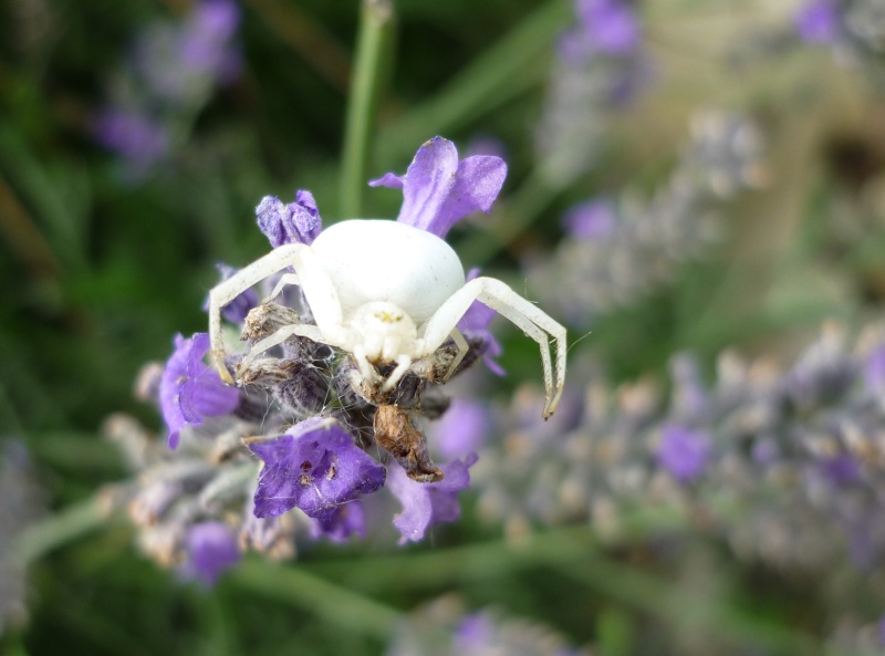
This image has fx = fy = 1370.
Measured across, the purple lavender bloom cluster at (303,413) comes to 1.8 cm.
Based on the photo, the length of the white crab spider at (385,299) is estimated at 1.9 cm.
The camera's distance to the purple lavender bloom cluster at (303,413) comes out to 7.9 cm.
